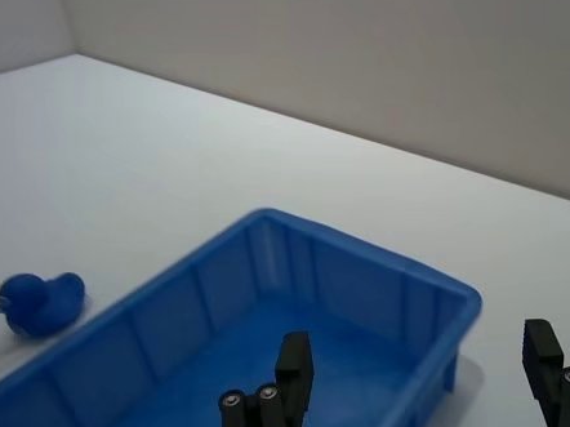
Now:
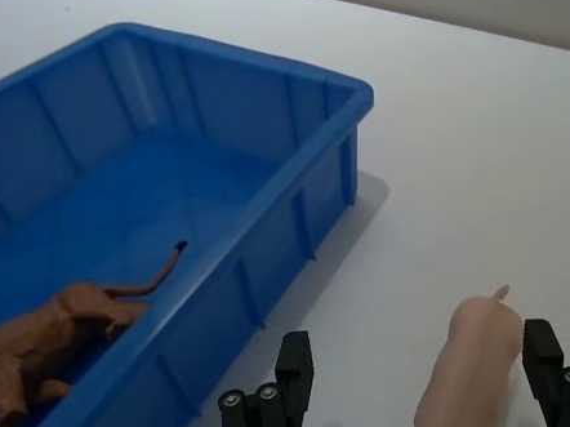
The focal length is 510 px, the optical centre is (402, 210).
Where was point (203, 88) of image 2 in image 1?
[326, 269]
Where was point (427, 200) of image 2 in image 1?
[520, 391]
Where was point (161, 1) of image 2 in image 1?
[281, 152]
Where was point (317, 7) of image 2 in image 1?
[417, 165]
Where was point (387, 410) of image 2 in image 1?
out of view
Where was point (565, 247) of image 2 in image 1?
out of view
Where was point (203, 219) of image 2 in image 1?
[317, 395]
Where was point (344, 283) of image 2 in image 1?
out of view
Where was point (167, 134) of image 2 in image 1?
[286, 298]
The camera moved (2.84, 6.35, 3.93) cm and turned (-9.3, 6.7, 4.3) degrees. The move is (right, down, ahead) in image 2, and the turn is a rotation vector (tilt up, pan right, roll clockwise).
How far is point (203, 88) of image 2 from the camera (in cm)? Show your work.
Same point in image 1: (326, 269)
Lens distortion: small
Without the rotation = (326, 269) rotated by (9.3, -6.7, -4.3) degrees = (266, 194)
Parallax in y = 194 - 88 = 106 px
Pixels from centre = 194 - 210 = -16 px
Depth = (focal length · move down - pixels from centre · move ahead) / parallax = (510 · 6.35 - (-16) · 3.93) / 106 = (3238.5 - (-62.88)) / 106 = 3301.38 / 106 = 31.1 cm
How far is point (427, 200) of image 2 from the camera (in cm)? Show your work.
Same point in image 1: (520, 391)
Lens distortion: small
Without the rotation = (520, 391) rotated by (9.3, -6.7, -4.3) degrees = (464, 293)
Parallax in y = 293 - 200 = 93 px
Pixels from centre = 293 - 210 = 83 px
Depth = (focal length · move down - pixels from centre · move ahead) / parallax = (510 · 6.35 - 83 · 3.93) / 93 = (3238.5 - 326.19) / 93 = 2912.31 / 93 = 31.3 cm
